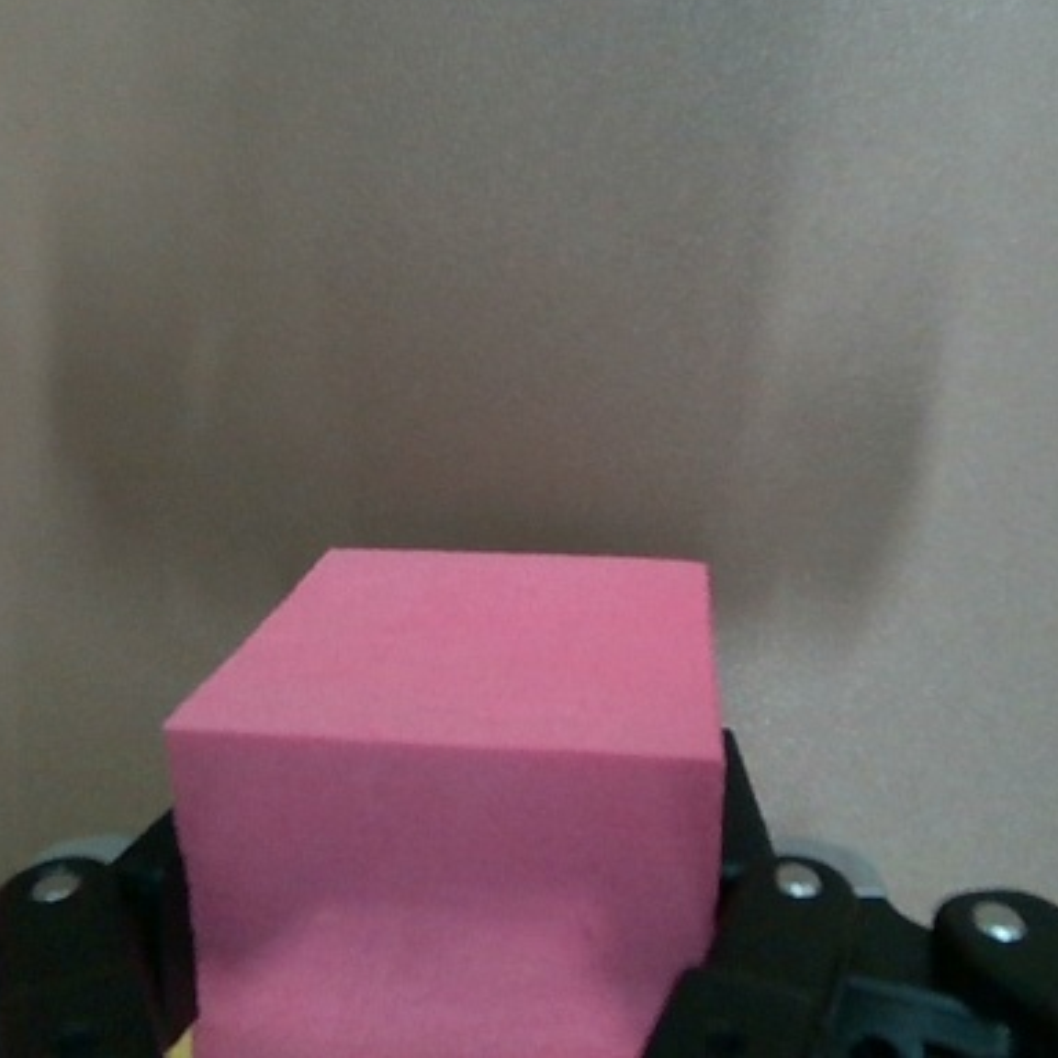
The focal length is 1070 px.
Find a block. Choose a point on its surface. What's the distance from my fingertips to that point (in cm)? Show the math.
Where the fingertips would meet: pixel (487, 812), depth ≈ 16.4 cm
Block: pixel (450, 770), depth ≈ 11.4 cm
Forward = object depth − fingertip depth = 11.4 − 16.4 = -5.0 cm
Right of the fingertips ≈ -0.1 cm
Down from the fingertips ≈ -2.4 cm
Straight-line distance = √(forward² + right² + down²) = √((-5.0)² + (-0.1)² + (-2.4)²) = 5.5 cm
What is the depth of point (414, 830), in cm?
11.6
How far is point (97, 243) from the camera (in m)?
0.181
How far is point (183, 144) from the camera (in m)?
0.177
